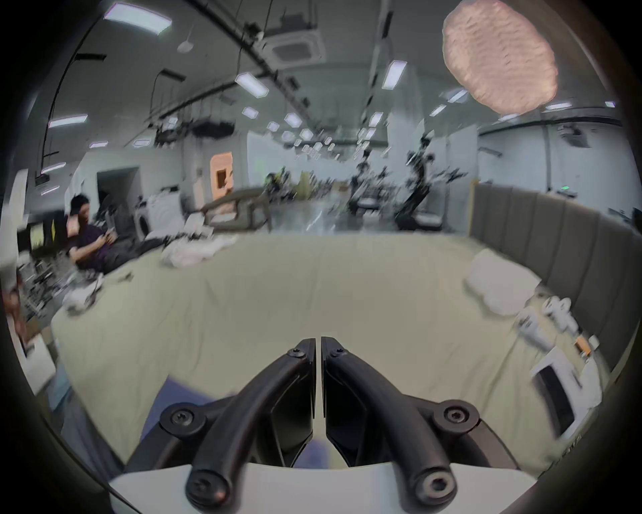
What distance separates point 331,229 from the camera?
321.0 centimetres

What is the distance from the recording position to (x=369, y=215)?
3.430 metres

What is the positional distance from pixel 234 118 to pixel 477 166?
27.001 ft

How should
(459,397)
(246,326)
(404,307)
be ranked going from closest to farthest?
(459,397)
(246,326)
(404,307)

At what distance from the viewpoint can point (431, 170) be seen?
2.081 metres

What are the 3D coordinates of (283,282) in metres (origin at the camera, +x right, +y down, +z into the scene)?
(-0.110, 0.075, 0.547)

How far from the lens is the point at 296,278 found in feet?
1.893

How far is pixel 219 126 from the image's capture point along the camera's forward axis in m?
5.112

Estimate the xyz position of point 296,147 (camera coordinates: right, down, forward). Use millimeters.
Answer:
(-1007, -4467, 6831)

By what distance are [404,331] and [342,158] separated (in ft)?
24.869

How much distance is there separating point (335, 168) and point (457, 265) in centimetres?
719.9

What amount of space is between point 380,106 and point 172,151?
8.187 meters

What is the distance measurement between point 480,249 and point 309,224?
3153mm

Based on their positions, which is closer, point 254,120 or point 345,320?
point 345,320

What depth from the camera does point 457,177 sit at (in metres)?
1.979

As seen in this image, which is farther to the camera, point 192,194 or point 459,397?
point 192,194

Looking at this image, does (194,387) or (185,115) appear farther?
(185,115)

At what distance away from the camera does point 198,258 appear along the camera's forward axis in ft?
2.382

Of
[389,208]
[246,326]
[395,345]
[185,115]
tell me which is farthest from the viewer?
[185,115]

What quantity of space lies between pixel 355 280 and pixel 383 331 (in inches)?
8.49

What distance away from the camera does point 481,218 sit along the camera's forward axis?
0.800 meters

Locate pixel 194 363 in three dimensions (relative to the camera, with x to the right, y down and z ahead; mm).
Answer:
(-233, 196, 263)

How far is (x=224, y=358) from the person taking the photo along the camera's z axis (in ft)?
0.940
